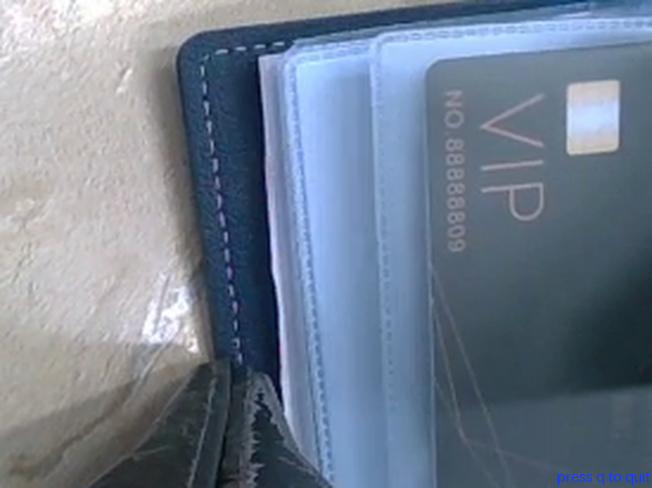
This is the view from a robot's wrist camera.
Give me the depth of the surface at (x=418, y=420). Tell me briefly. Estimated at 160 millimeters.
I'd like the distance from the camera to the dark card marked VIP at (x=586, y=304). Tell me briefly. I'd estimate 158 millimeters.
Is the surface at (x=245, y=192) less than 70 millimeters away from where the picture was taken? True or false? false
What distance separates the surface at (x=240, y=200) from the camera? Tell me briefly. Depth: 146 millimeters.
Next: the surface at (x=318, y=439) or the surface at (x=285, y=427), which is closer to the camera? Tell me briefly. That would be the surface at (x=285, y=427).
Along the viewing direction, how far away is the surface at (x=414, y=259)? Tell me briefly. I'd estimate 153 millimeters.
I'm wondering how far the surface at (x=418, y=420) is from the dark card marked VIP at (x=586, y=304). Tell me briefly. roughly 35 millimeters
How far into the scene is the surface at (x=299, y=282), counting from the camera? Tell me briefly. Its depth is about 150 millimeters.
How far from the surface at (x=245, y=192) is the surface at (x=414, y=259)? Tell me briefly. They're about 30 millimeters apart.
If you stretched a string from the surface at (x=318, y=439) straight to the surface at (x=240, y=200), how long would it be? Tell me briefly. Looks like 43 millimeters.
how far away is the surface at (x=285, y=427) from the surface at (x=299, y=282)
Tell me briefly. I get 37 millimeters.
